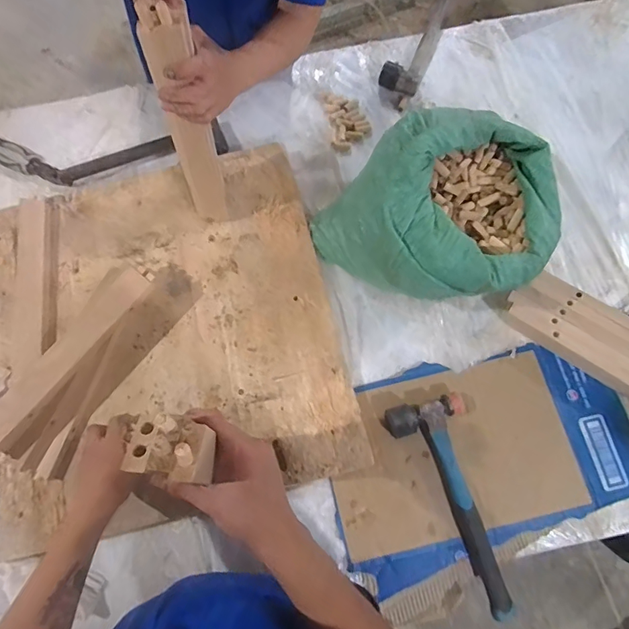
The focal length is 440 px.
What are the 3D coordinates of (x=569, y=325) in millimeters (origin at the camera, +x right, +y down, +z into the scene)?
(417, 18, 730)

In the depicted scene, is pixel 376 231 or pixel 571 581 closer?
pixel 376 231

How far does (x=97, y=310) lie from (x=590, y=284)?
0.84 metres

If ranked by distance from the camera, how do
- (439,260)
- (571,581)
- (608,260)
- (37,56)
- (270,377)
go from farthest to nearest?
(37,56)
(571,581)
(608,260)
(270,377)
(439,260)

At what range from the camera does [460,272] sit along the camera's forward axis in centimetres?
59.7

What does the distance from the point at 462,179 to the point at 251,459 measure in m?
0.53

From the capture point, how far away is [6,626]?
0.42 meters

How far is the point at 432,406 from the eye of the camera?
71.0cm

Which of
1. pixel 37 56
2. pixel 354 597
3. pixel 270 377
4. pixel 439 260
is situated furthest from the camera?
pixel 37 56

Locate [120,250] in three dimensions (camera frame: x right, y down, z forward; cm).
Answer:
(-34.9, -11.6, 78.1)

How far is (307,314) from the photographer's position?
2.473ft

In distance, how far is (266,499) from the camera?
0.42 metres

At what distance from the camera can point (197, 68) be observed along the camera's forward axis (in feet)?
1.69

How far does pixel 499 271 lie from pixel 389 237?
0.15 metres

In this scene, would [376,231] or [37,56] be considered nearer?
[376,231]

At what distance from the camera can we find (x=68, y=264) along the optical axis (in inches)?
30.67

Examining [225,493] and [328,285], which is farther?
[328,285]

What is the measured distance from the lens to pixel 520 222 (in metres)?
0.65

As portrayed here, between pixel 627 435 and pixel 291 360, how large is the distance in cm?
54.8

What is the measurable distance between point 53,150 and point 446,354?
0.88 m

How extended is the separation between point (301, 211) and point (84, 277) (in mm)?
405

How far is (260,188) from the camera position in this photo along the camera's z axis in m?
0.81

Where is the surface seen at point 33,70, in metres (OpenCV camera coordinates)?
(-1.256, -1.091, 1.916)
